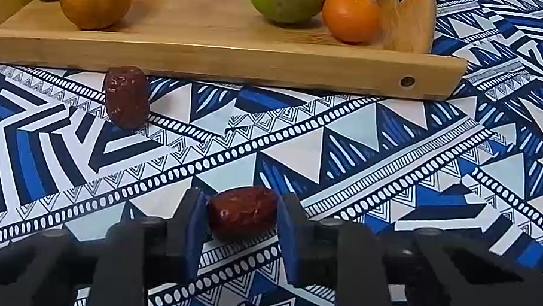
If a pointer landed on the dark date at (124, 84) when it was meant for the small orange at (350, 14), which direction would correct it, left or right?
Right
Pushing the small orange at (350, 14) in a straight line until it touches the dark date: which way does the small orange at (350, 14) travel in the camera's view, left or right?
Left
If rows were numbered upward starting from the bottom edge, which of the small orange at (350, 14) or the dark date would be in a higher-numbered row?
The small orange
